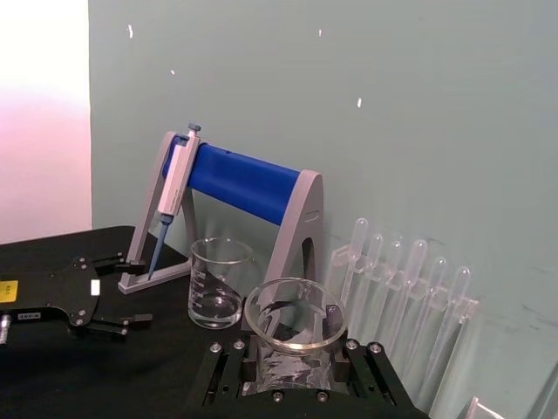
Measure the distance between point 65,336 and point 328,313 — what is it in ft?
1.482

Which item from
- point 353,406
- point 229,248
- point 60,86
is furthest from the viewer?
point 60,86

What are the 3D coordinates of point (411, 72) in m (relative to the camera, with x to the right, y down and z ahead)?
(0.155, -0.159, 0.393)

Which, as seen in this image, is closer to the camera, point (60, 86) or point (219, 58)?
point (219, 58)

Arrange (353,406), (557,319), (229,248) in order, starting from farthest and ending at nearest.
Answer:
(229,248) → (557,319) → (353,406)

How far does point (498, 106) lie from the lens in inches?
13.45

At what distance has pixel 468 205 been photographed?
37.2cm

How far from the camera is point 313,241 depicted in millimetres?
435

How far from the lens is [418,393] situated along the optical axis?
43.8 centimetres

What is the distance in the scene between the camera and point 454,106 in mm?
368

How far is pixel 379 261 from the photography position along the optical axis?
392 mm

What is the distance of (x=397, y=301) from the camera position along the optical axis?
441 millimetres

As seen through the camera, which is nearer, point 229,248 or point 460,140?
point 460,140

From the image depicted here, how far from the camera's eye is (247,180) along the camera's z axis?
45.3 centimetres

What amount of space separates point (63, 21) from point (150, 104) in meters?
0.365

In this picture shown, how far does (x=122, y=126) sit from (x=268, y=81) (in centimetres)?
49.7

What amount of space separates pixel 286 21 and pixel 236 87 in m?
0.136

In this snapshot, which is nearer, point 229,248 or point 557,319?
point 557,319

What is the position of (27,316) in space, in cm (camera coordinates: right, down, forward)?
(-23.8, 10.2, 32.4)

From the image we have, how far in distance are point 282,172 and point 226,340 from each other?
0.884 feet

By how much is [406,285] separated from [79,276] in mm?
350

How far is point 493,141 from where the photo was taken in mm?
349

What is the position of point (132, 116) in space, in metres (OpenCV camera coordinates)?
(-0.347, -0.224, 0.824)
